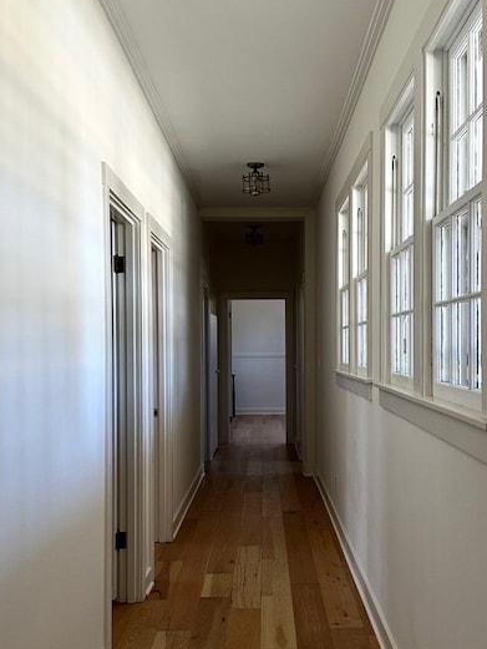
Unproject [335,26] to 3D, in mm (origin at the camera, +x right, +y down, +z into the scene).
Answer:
(404, -1292, 2871)

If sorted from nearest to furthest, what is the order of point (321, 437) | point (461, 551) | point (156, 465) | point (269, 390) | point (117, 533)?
point (461, 551), point (117, 533), point (156, 465), point (321, 437), point (269, 390)

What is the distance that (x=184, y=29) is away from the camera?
2.89 m

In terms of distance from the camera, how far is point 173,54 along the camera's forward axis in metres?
3.13

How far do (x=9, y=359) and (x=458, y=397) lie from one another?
1207 millimetres

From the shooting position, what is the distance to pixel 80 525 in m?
2.18

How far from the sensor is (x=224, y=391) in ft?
27.8

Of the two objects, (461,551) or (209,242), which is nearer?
(461,551)

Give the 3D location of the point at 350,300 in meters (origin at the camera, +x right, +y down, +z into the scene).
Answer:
(0.67, -0.14, 4.03)

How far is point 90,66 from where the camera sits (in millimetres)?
2434

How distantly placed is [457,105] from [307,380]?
14.7 feet

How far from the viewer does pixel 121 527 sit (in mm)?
3192

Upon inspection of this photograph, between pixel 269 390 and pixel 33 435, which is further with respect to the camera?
pixel 269 390

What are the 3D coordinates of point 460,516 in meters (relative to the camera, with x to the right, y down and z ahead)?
(0.55, 0.49, 1.59)

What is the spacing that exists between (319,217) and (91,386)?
4.04 meters

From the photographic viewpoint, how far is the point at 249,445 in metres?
8.64

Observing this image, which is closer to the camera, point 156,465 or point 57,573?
point 57,573

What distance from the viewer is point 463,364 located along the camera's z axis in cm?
181

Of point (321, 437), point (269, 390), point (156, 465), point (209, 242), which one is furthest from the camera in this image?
point (269, 390)

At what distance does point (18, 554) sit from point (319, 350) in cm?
453

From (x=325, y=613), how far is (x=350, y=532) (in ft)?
2.54

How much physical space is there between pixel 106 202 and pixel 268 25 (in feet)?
3.49

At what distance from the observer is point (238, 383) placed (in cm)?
1248
